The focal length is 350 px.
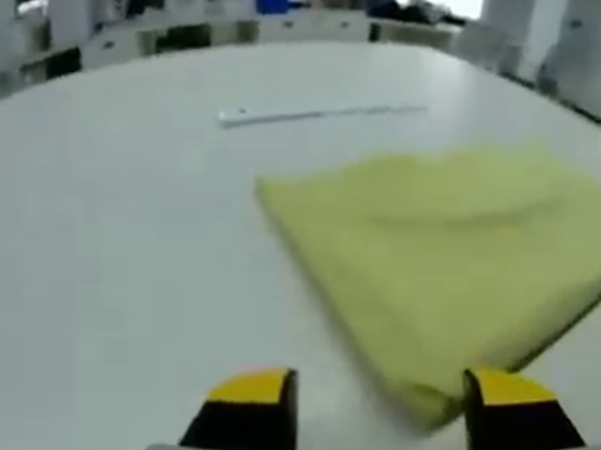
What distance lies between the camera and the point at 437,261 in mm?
202

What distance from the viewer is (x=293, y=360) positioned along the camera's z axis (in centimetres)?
15.8

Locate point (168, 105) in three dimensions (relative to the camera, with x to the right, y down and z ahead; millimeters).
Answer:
(-193, -163, 451)

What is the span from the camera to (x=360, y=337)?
0.16 m

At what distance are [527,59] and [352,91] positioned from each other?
12.879ft

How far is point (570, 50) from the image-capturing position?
3.12 m

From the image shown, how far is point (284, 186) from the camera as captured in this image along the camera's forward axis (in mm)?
274

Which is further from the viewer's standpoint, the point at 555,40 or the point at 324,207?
the point at 555,40

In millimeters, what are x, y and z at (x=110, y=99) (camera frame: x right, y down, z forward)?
(-334, -205, 505)

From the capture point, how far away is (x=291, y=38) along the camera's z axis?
6.757 ft

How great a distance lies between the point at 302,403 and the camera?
5.49 inches

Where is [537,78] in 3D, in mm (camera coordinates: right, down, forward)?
(2280, -1510, 2665)

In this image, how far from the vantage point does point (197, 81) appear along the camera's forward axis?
553mm

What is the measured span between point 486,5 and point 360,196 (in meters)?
4.86

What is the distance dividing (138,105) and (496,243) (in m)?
0.49

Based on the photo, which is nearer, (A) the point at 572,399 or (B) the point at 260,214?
(A) the point at 572,399

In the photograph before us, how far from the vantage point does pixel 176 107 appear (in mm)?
446

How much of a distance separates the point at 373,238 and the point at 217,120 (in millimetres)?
268

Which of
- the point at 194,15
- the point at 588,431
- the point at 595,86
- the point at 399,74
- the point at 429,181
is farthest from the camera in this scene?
the point at 595,86

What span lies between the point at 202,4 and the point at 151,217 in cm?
216.1

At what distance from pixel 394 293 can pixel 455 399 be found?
69 millimetres

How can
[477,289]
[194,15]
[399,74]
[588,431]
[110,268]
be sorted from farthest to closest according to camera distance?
1. [194,15]
2. [399,74]
3. [110,268]
4. [477,289]
5. [588,431]

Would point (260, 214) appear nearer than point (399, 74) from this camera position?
Yes
